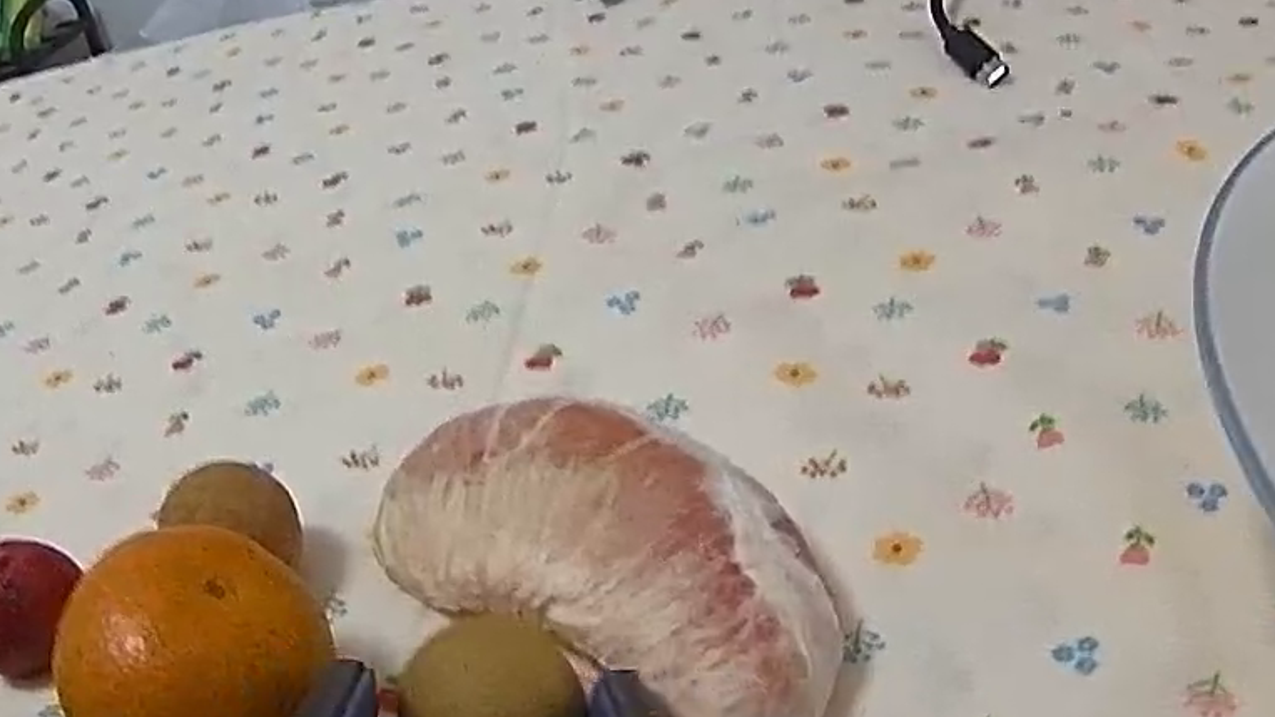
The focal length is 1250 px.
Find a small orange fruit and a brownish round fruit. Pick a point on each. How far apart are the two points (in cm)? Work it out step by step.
Small orange fruit: pixel (184, 630), depth ≈ 16.6 cm
Brownish round fruit: pixel (231, 493), depth ≈ 20.8 cm
Gap across the image ≈ 1.6 cm
Depth gap = 20.8 − 16.6 = 4.2 cm
Total distance = √(gap across the image² + depth gap²) = √(1.6² + 4.2²) = 4.5 cm
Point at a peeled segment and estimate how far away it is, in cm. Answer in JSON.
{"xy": [584, 517], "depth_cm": 18.9}
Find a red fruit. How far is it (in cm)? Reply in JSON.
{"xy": [17, 585], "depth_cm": 20.7}
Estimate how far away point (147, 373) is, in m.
0.290
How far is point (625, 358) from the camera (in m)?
0.249
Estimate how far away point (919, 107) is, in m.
0.310
